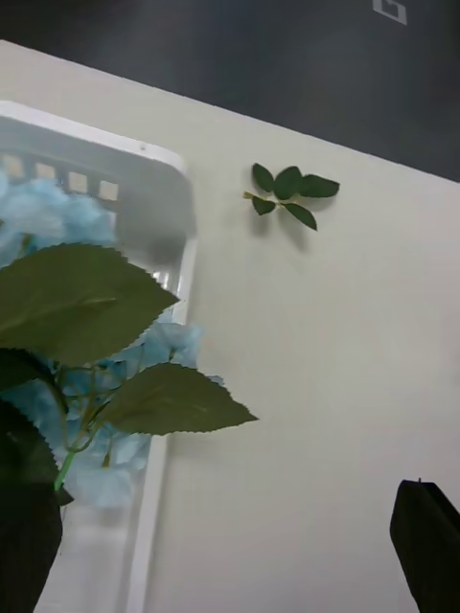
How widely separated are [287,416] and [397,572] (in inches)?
7.43

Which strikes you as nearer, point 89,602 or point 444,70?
point 89,602

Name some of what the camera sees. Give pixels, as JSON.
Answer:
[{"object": "blue flowers", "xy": [47, 211]}]

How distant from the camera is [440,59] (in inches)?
79.52

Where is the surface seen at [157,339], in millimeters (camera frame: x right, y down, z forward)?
(-57, 27, 305)

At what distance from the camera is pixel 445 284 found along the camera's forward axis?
0.51m

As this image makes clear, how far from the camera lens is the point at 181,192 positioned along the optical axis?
31.5cm

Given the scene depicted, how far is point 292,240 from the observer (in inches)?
17.76

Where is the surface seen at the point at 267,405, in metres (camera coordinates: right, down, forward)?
(0.041, 0.101, 0.381)

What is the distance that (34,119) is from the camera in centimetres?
26.3

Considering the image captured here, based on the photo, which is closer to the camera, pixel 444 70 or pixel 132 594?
pixel 132 594

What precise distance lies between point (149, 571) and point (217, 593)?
0.206 ft

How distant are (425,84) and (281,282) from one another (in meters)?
2.10

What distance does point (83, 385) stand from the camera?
0.28 metres

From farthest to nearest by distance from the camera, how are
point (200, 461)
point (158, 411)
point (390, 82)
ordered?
point (390, 82), point (200, 461), point (158, 411)

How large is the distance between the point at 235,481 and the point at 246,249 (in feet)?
0.79

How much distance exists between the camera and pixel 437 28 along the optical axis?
209.8 centimetres

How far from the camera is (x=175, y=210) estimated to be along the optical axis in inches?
13.20
